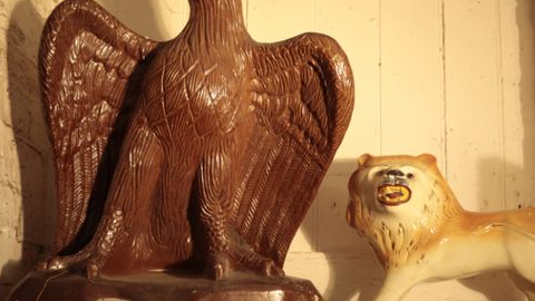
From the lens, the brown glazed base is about 4.0 feet away.
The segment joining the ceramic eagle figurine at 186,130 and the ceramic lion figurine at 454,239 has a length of 1.2 feet.
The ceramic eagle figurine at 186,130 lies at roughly 4.3 feet from the camera.
